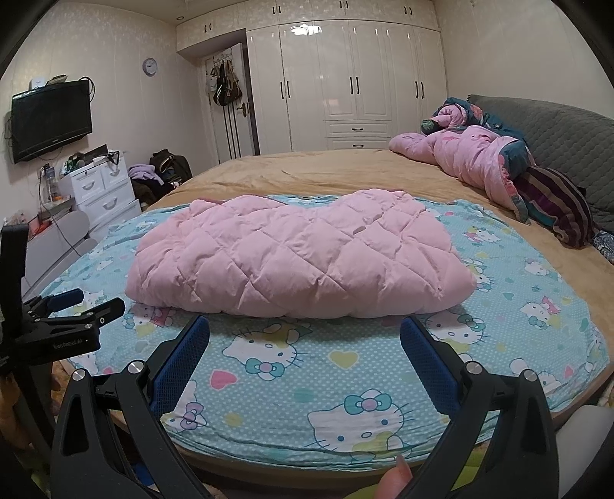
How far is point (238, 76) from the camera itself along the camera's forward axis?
2.375 m

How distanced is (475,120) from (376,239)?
1.451 meters

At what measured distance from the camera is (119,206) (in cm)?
132.0

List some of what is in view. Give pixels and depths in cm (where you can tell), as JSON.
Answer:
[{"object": "grey headboard", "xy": [564, 134]}, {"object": "wall TV", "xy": [50, 119]}, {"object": "blue cartoon-cat sheet", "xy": [292, 369], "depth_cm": 26.5}, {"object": "pink quilted padded garment", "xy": [299, 261], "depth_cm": 31.1}, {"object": "striped cloth", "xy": [553, 200]}, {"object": "tan bed cover", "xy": [315, 169]}]

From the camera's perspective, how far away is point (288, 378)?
255 mm

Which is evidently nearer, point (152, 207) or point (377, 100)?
point (152, 207)

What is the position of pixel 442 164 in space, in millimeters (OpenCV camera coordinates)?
(769, -498, 1095)

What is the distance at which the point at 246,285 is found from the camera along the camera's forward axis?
306mm

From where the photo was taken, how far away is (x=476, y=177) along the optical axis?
0.763 metres

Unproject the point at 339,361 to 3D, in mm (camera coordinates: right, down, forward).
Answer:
(42, 135, 269)

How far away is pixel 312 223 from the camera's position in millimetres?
365

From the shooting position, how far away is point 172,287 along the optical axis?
317mm

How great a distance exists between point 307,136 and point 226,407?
9.180 feet

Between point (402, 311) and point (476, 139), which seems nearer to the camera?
point (402, 311)

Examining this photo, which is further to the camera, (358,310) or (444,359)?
(358,310)

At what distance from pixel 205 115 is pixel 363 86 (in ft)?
7.626

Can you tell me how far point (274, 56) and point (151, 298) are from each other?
2.900m

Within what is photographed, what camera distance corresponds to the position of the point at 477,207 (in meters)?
0.610
